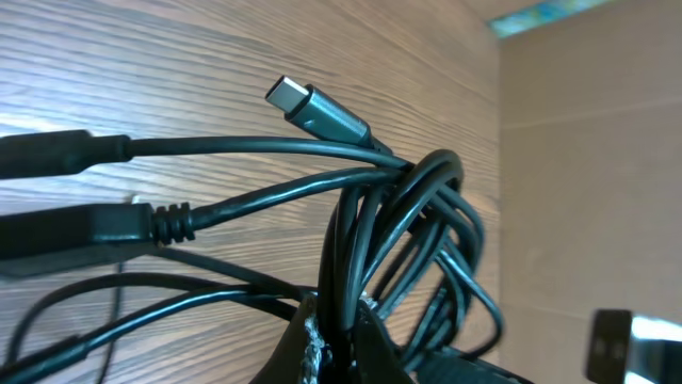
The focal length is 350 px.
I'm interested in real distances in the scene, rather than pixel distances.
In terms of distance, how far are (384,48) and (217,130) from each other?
293 mm

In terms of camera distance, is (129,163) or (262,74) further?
(262,74)

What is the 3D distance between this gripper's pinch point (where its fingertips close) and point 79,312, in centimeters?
25.1

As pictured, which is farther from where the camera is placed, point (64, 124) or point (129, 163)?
point (129, 163)

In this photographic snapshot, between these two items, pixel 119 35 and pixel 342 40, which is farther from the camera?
pixel 342 40

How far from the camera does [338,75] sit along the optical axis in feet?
1.431

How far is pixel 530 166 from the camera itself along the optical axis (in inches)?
28.56

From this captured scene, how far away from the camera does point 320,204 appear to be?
41.0 centimetres

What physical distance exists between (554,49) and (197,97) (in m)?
0.723

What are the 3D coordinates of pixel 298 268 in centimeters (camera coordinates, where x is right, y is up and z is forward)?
(-4.8, -8.4, 38.5)

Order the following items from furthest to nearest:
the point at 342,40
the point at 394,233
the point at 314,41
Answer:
1. the point at 342,40
2. the point at 314,41
3. the point at 394,233

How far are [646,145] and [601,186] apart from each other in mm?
93

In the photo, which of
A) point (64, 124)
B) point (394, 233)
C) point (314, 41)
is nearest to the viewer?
point (394, 233)

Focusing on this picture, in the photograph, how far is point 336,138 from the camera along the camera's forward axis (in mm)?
109

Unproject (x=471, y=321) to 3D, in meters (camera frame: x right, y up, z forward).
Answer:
(0.245, -0.245, 0.654)

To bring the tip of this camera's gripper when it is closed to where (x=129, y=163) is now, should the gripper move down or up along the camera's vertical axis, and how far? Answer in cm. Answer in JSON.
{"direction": "up", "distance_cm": 5.6}

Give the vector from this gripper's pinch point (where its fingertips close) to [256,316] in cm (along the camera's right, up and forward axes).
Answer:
(-8.5, -9.1, 25.2)

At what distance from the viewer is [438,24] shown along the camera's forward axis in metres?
0.611

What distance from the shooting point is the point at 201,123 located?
1.037 feet

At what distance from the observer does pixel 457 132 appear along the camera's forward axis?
643 millimetres

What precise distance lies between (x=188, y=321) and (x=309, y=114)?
0.272 m

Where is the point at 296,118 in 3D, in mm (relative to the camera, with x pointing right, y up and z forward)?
(-13, 21, 101)

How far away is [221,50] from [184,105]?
0.222ft

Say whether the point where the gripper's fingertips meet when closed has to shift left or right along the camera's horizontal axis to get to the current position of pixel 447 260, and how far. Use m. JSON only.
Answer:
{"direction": "right", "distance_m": 0.041}

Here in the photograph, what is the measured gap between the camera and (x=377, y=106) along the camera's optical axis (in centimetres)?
48.7

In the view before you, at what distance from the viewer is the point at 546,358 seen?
26.61 inches

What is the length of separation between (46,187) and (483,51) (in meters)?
0.765
